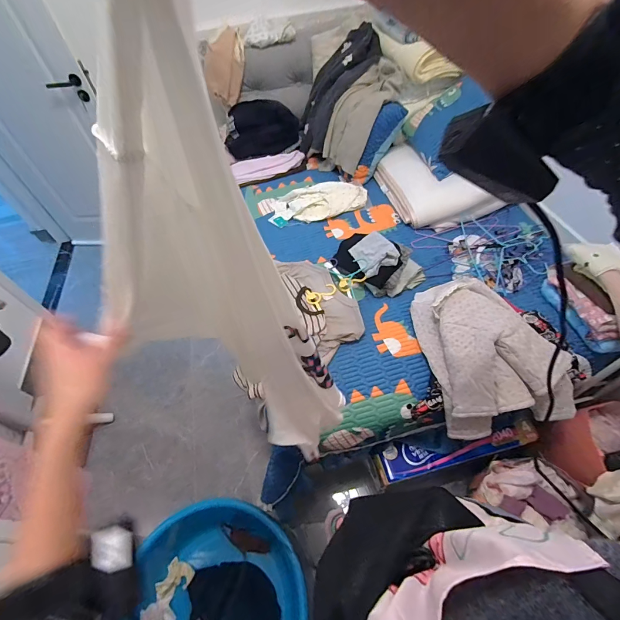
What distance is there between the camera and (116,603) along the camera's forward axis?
0.845 ft

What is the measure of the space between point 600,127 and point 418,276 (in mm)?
1021

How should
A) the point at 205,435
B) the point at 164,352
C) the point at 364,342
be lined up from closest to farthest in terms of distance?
1. the point at 364,342
2. the point at 205,435
3. the point at 164,352

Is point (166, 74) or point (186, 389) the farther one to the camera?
point (186, 389)

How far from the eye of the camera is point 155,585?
1.08 metres

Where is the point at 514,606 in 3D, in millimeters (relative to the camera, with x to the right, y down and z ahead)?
(133, 192, 214)

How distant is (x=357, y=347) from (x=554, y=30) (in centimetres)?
92.2

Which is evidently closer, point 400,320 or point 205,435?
point 400,320

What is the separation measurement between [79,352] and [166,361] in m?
1.38

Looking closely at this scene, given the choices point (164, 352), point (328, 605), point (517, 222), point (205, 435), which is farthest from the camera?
point (164, 352)

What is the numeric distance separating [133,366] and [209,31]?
162.6 cm

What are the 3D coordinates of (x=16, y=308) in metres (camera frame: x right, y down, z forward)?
(-1.430, -0.007, 1.605)

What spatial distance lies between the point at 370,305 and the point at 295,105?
1331 millimetres

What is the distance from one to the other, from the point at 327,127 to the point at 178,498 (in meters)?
1.70

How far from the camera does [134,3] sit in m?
0.17

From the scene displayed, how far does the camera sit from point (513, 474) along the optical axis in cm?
102.6

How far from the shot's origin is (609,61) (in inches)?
6.12

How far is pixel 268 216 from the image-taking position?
147.6cm

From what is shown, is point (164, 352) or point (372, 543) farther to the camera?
point (164, 352)

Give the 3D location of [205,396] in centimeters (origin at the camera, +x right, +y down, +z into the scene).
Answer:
(-47.9, 39.6, 150.7)

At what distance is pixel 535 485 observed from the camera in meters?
1.00

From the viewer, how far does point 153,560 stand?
3.621ft

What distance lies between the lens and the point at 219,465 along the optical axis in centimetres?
136.1
